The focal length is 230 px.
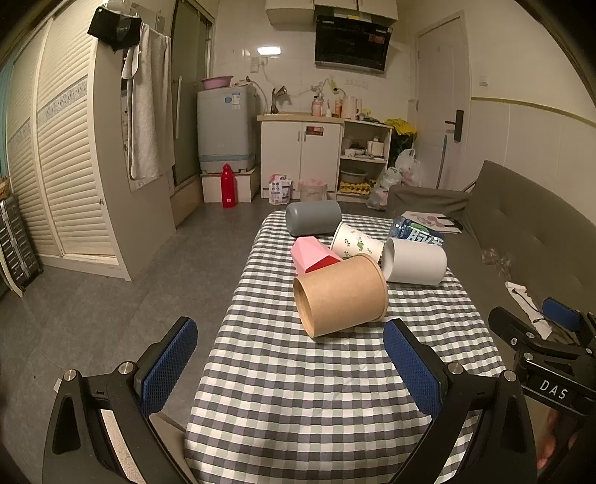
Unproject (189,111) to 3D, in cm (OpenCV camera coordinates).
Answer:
(-84.0, -120.2, 151.1)

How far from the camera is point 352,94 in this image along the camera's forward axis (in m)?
1.86

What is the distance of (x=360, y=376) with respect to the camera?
212 millimetres

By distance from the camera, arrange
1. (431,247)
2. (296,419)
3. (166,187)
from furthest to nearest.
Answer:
(166,187)
(431,247)
(296,419)

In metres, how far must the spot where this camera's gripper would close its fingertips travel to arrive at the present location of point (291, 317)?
0.16

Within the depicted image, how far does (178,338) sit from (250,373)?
155 mm

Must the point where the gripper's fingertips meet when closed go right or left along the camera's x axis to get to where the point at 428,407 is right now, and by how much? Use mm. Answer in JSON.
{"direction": "right", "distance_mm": 50}

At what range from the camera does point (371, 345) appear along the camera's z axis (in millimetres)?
248

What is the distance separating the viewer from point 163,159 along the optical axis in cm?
120.0

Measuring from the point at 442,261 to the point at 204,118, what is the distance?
2.01 m

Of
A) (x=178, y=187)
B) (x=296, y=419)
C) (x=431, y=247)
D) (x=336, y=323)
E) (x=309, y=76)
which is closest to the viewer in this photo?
(x=296, y=419)

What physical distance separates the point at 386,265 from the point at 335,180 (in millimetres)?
1810

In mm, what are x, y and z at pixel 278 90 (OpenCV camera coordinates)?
(-103, -1603, 1812)

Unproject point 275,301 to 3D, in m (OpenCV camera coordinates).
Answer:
(-0.019, 0.064, 0.310)

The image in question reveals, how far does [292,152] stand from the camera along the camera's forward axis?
1892 millimetres

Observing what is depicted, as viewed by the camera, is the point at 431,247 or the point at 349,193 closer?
the point at 431,247

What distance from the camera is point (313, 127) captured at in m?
1.76

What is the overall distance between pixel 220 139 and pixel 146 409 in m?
2.05

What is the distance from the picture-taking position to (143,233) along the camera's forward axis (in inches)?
45.33

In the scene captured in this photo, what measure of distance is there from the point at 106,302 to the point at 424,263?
4.311ft

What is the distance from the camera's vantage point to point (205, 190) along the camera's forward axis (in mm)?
1979

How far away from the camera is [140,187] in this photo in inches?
42.37

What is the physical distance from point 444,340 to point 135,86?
152.9 centimetres

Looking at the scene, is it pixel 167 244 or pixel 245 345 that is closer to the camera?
pixel 245 345

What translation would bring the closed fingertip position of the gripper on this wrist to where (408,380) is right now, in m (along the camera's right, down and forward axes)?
(0.050, 0.018, -0.054)

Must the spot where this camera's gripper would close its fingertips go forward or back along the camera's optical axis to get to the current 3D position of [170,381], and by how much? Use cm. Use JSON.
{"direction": "back", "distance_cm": 5.7}

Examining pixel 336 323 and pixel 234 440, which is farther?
pixel 336 323
